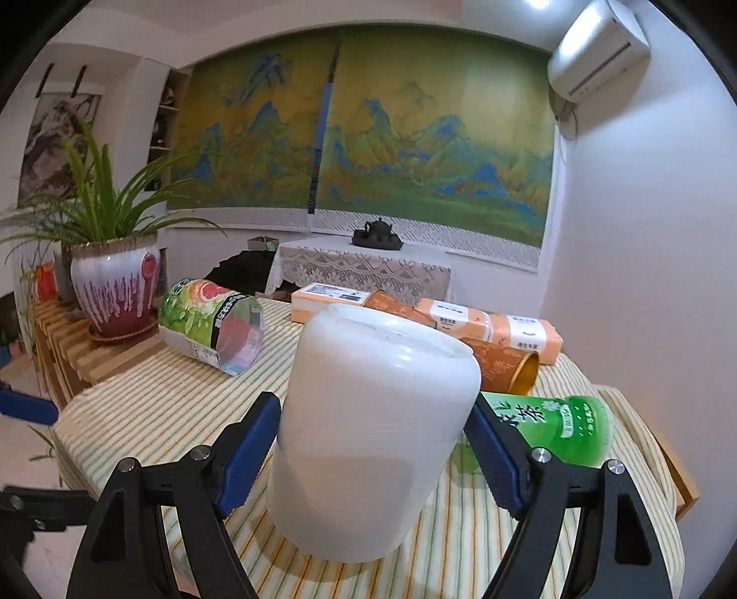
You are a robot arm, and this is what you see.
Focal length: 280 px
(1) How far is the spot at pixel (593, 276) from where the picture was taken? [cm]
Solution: Close to 102.5 cm.
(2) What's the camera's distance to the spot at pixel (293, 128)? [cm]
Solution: I'd estimate 155.2 cm.
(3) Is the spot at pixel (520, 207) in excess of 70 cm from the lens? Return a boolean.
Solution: true
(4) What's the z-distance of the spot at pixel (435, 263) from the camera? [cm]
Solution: Looks like 107.2 cm.
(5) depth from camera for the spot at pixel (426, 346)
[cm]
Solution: It's 9.6 cm away.
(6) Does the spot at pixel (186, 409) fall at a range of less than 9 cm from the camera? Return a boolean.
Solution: false
